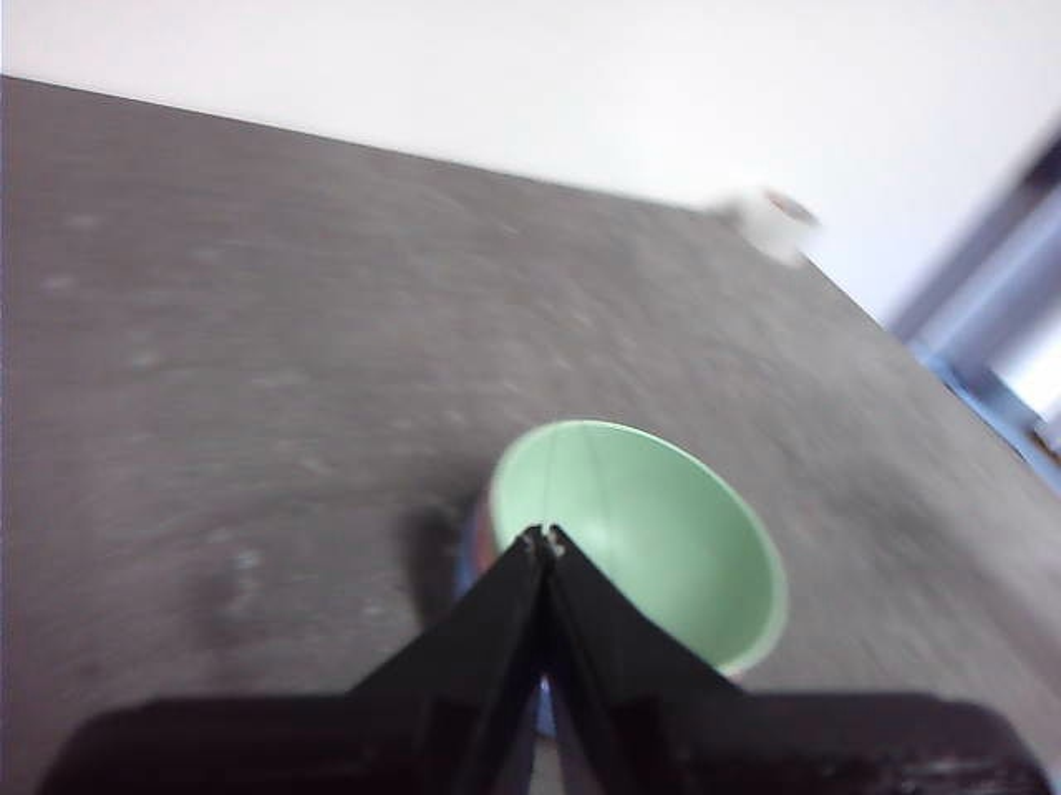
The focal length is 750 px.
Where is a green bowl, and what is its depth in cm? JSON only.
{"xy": [654, 517], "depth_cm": 43.6}
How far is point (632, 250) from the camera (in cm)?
89.9
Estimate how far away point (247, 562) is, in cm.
39.1
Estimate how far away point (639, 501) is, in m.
0.437
